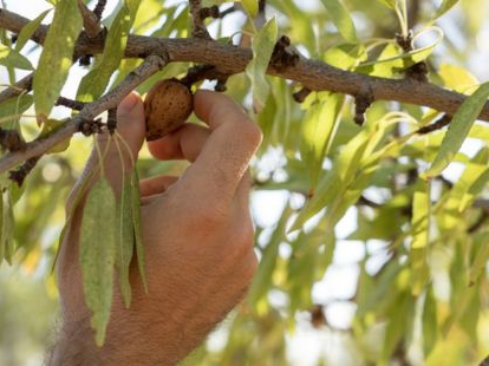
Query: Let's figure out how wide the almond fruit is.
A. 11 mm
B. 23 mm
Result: B
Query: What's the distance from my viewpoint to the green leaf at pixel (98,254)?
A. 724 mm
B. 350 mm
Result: A
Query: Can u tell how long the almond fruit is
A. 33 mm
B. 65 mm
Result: A
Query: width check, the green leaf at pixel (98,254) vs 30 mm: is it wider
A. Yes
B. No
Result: B
